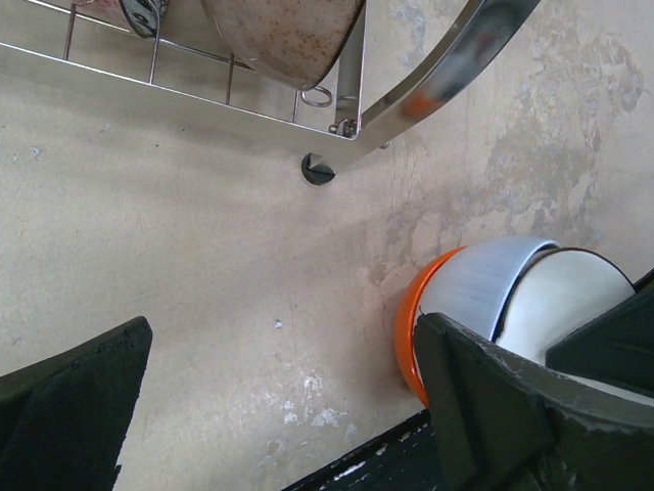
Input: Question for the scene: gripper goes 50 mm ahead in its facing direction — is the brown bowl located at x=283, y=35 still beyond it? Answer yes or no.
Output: yes
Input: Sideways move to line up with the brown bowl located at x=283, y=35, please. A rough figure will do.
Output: left: 4 mm
